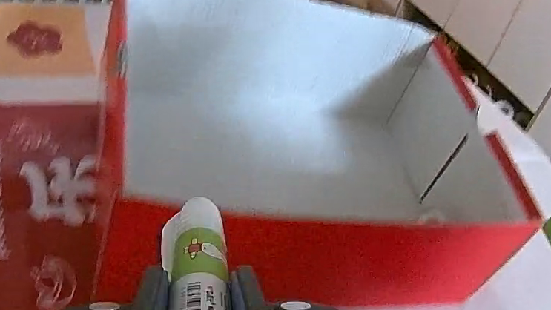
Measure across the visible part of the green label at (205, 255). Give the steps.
Physical span: about 1.5 cm
Opposite edges: (173, 255), (226, 256)
Apparent span = sqrt((226 - 173)^2 + (256 - 255)^2) = 53 px
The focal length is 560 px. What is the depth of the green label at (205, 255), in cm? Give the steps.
Distance from the camera = focal length * physical span / apparent span = 560 * 1.5 / 53 = 15.8 cm
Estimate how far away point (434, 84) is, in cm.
44.6
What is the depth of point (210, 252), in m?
0.151
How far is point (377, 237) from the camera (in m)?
0.285
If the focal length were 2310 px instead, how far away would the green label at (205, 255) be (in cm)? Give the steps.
Distance from the camera = focal length * physical span / apparent span = 2310 * 1.5 / 53 = 65.4 cm
